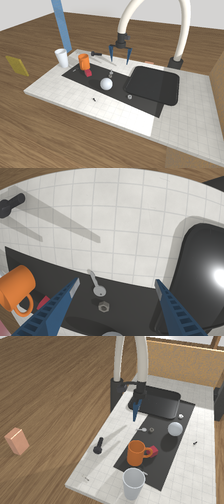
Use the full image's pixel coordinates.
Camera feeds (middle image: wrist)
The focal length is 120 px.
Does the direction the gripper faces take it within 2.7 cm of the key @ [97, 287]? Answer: No.
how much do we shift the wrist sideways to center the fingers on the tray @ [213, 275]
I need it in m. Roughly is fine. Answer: From here, 0.18 m right.
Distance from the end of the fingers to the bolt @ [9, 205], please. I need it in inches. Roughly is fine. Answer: Approximately 9 in.
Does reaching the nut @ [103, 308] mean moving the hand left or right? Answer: Left, that's it.
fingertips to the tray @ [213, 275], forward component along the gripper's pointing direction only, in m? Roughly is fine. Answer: About 0.04 m, forward only.
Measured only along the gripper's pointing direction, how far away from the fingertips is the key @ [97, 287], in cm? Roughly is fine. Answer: The key @ [97, 287] is 5 cm ahead.
